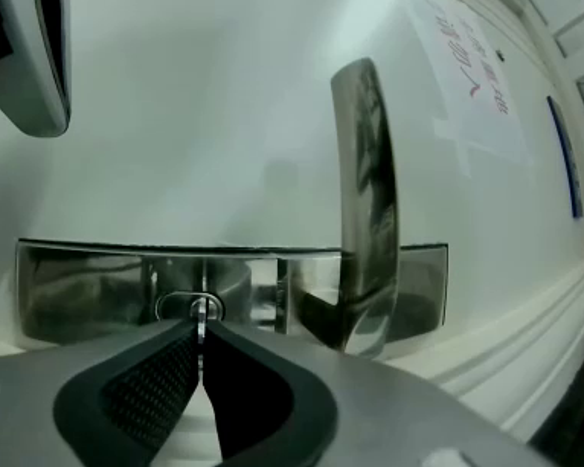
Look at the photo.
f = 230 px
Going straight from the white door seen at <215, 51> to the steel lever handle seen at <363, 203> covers 153 millimetres.
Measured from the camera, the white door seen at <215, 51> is 136 millimetres away.
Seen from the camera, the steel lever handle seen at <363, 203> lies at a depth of 95 millimetres.
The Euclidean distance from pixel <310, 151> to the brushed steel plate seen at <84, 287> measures 171 millimetres.
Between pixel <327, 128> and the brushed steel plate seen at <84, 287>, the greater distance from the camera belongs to pixel <327, 128>.
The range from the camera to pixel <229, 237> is 137 millimetres.
